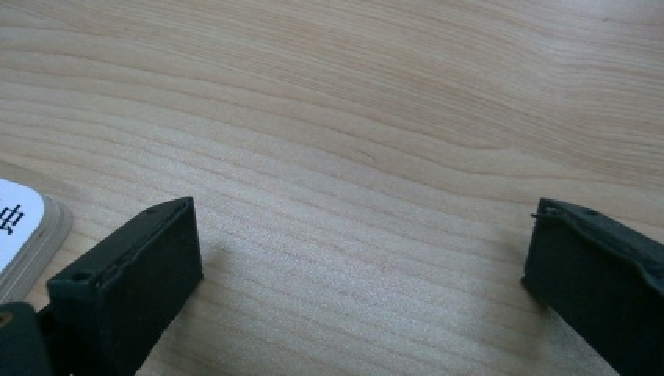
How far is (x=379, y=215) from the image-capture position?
10.3 cm

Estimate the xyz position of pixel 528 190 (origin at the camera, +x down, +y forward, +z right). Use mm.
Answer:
(1, 106, 62)

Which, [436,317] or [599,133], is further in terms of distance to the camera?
[599,133]

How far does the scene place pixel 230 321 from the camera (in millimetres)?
90

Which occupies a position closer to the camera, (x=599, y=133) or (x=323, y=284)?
(x=323, y=284)

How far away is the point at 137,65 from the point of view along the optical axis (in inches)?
5.21

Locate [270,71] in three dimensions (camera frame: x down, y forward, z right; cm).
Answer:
(-4.4, 13.0, -2.3)

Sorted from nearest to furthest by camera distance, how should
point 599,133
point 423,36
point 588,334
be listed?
point 588,334, point 599,133, point 423,36

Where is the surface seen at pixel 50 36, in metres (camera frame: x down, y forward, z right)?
(-0.062, 0.140, -0.116)

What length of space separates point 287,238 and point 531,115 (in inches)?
3.74

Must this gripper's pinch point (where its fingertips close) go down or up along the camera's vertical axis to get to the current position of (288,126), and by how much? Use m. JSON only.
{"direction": "up", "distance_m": 0.028}

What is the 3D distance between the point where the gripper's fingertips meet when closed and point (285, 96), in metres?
0.049

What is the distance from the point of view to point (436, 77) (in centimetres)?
12.8

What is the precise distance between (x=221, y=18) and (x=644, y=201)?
0.550 feet

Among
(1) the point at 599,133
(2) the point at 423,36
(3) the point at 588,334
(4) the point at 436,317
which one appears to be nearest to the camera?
(3) the point at 588,334

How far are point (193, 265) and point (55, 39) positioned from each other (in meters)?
0.128

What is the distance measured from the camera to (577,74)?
0.420 ft

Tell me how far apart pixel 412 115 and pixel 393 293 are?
6.2 cm

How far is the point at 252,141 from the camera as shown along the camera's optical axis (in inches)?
4.55

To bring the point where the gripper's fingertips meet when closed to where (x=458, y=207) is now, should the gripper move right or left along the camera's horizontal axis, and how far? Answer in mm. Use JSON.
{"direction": "right", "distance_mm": 30}

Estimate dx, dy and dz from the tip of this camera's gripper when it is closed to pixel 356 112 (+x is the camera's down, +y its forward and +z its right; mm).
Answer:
(-33, 8, 0)

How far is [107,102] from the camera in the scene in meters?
0.124

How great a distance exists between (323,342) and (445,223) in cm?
4.9

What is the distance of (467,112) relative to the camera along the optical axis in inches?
4.74

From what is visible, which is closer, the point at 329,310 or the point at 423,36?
the point at 329,310

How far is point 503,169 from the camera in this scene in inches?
4.32

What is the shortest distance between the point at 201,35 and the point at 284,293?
111 mm
